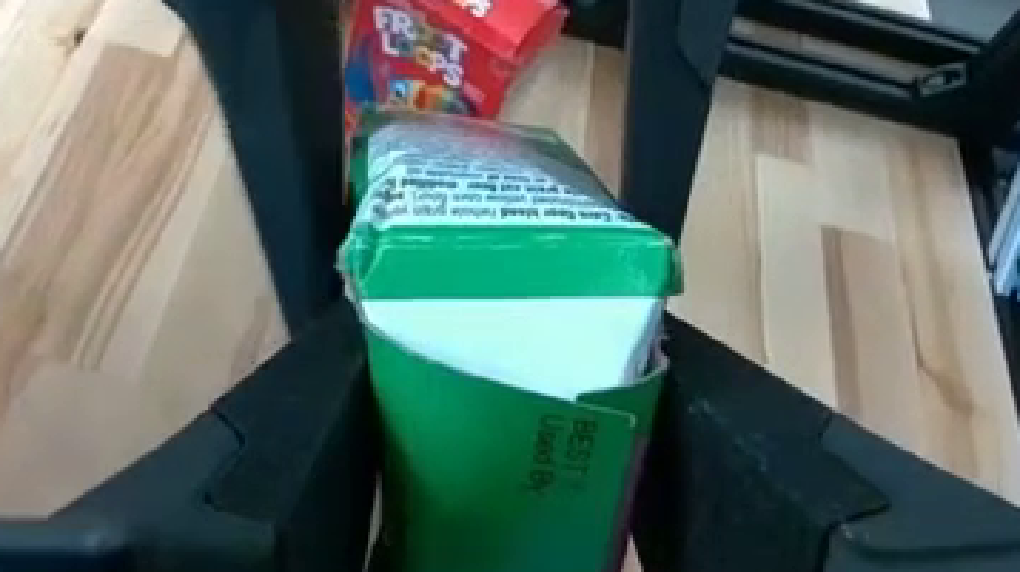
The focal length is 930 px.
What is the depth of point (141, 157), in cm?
44.0
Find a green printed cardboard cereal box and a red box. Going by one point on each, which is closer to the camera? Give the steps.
Green printed cardboard cereal box: at (511, 280), depth ≈ 8.4 cm
Red box: at (454, 24), depth ≈ 36.1 cm
Depths: 8.4 < 36.1
Closer: green printed cardboard cereal box
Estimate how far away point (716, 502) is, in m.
0.074
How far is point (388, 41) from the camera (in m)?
0.389
